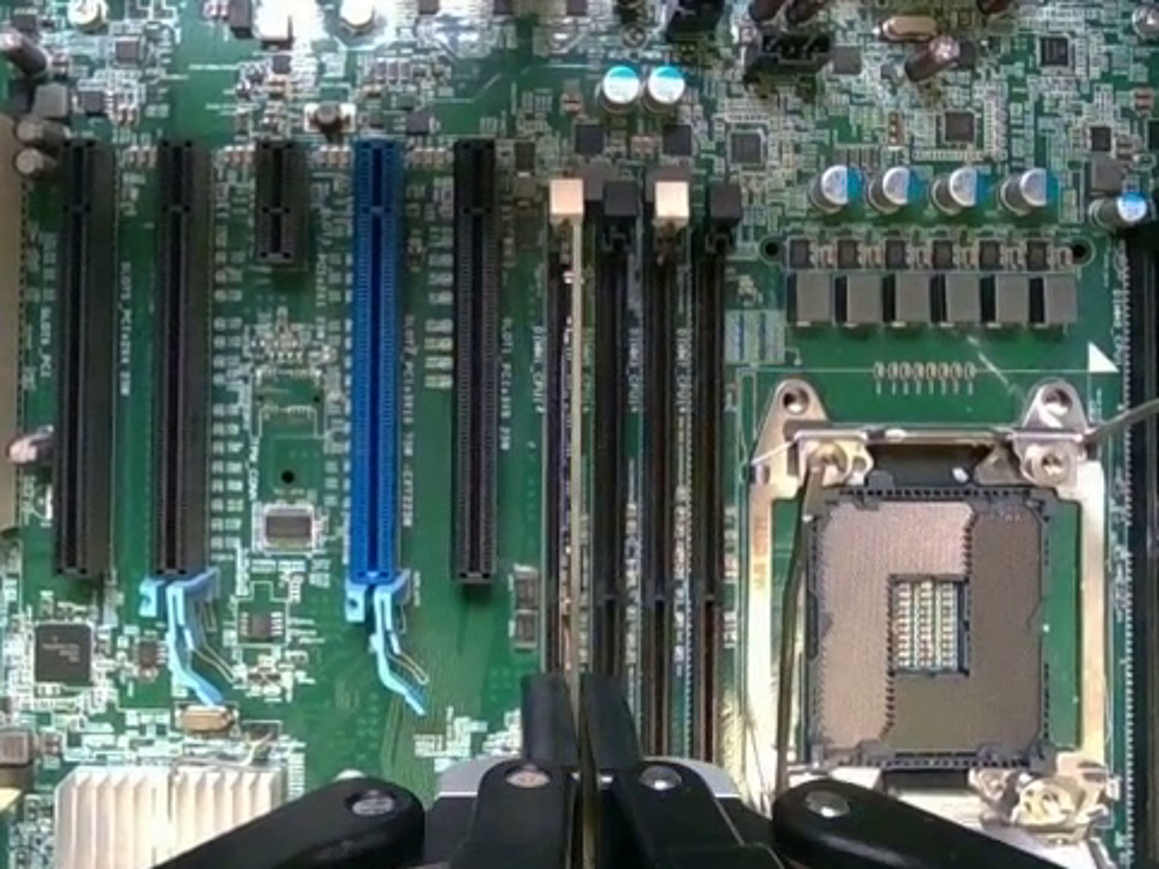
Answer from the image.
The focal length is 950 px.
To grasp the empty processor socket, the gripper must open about 0.05 m.
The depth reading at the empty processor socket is 0.20 m.
